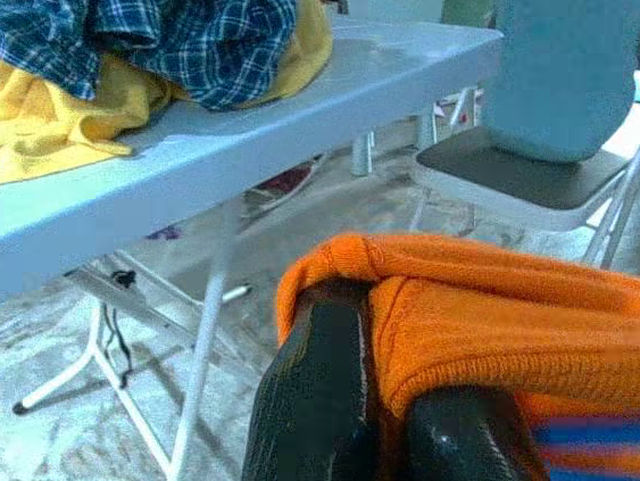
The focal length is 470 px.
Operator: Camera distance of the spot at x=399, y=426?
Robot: 2.3 inches
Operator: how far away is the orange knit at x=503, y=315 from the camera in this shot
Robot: 2.8 inches
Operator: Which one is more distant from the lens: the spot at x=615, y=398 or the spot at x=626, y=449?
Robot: the spot at x=626, y=449
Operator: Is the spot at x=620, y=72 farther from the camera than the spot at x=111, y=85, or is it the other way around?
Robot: the spot at x=620, y=72
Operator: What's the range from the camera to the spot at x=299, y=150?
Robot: 15.0 inches
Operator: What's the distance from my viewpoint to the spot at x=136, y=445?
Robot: 37.0 inches
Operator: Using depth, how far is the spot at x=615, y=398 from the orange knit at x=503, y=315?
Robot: 0.7 inches
